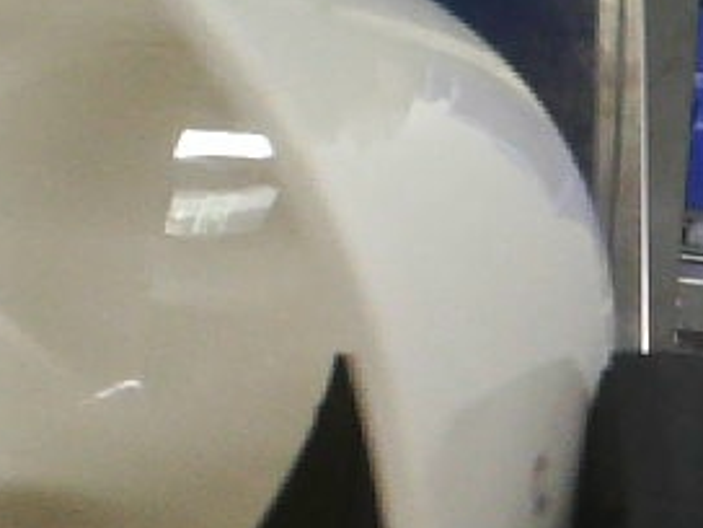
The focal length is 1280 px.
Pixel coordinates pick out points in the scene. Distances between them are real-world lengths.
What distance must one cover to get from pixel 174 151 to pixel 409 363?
0.094 metres

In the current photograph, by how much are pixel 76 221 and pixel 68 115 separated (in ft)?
0.046

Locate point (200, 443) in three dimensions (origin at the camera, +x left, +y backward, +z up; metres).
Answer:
(0.019, -0.173, -0.022)

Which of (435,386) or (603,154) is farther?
(603,154)

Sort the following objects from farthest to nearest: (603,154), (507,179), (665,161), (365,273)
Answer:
(665,161) → (603,154) → (507,179) → (365,273)

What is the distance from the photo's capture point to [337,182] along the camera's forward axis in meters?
0.086

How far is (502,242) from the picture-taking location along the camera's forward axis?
4.12 inches

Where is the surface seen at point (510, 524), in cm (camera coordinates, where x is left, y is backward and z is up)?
(-1.2, -9.7, -1.9)

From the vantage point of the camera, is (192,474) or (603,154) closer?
(192,474)

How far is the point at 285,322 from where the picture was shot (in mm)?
172

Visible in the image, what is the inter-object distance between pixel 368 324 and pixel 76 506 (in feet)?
0.325

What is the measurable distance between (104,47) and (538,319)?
3.27 inches

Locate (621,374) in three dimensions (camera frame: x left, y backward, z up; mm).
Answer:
(-24, -113, -10)

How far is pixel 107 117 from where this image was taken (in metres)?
0.172

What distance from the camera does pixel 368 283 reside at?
8.6cm

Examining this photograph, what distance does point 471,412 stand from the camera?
93mm

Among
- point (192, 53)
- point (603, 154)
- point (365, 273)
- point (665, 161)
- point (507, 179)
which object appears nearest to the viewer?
point (365, 273)

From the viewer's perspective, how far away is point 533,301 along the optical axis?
0.350 feet

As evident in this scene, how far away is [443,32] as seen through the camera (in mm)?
123

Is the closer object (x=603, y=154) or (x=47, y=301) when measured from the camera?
(x=47, y=301)

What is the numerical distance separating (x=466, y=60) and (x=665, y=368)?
0.034 meters

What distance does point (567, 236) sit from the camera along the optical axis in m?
0.119
